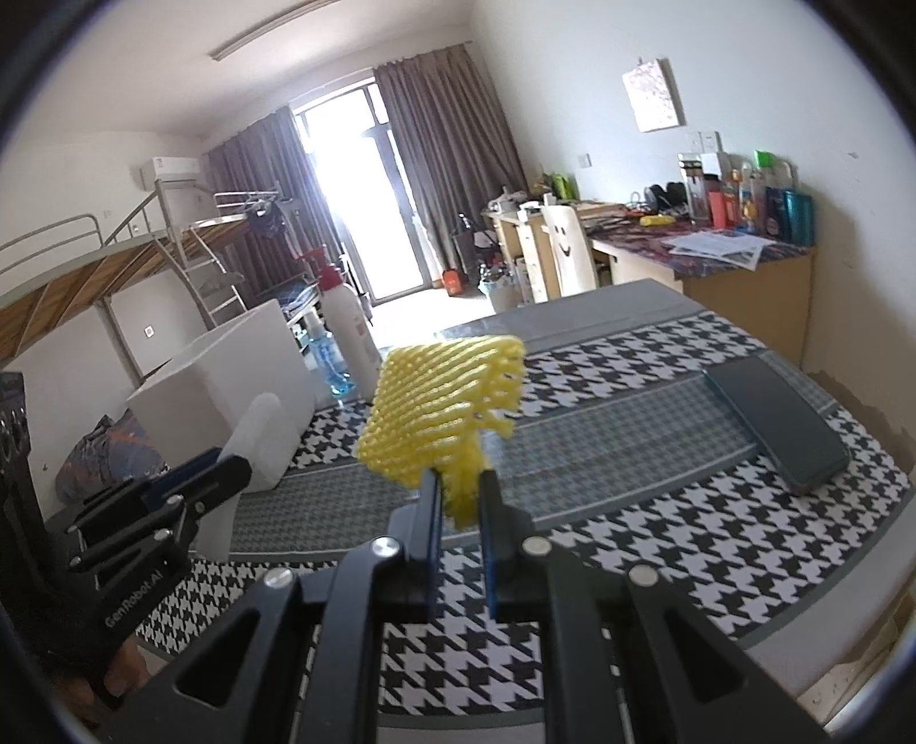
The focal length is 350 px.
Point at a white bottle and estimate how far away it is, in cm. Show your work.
Position in the image: (342, 308)
Endpoints: (334, 338), (367, 325)
Size in the image = sqrt((367 - 334)**2 + (338 - 325)**2) = 35 px
Real size ~ 4.2 cm
Distance from the camera = focal length * real size / size in the image = 350 * 4.2 / 35 = 42.0 cm
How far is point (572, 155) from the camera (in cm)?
191.3
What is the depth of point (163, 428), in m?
0.29
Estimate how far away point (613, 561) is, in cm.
17.7
